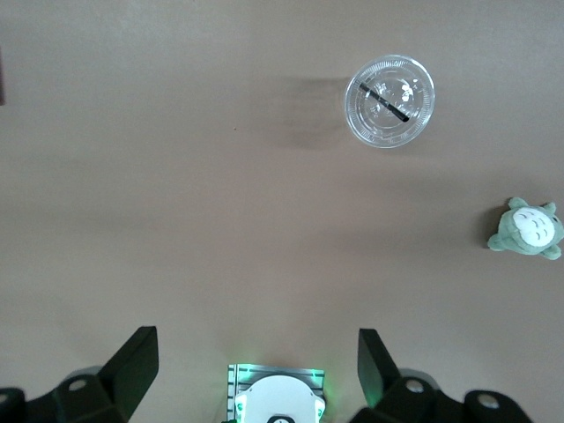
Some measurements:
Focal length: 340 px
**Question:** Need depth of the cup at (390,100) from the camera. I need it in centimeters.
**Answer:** 38.0 cm

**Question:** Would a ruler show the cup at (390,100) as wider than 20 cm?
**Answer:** no

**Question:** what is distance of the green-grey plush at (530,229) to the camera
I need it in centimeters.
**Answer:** 50.7 cm

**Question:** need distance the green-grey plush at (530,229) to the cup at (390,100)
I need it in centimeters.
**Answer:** 31.8 cm

